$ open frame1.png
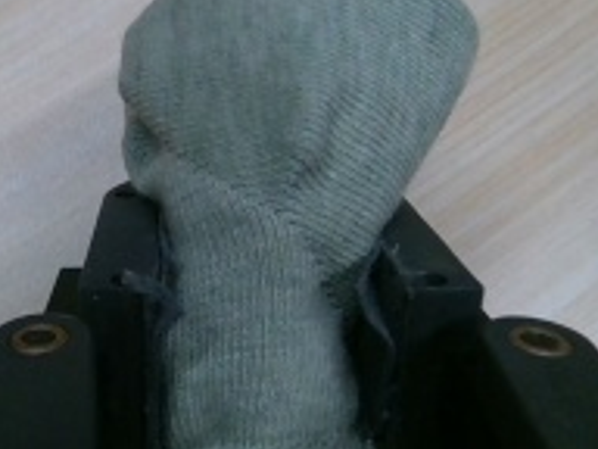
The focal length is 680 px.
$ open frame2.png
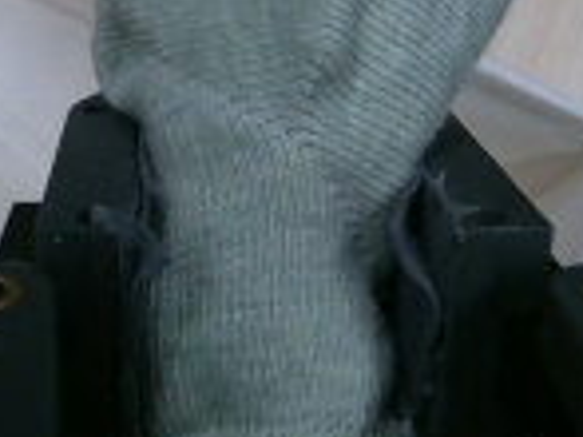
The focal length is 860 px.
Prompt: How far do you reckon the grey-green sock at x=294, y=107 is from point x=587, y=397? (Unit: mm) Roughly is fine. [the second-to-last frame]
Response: 46 mm

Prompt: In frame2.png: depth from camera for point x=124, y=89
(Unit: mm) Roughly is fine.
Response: 99 mm

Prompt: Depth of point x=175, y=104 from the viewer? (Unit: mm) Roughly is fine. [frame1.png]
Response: 94 mm

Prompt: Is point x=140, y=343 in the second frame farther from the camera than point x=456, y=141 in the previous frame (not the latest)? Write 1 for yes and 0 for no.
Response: 0

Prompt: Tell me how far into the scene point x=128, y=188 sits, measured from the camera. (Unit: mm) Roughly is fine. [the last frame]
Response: 85 mm

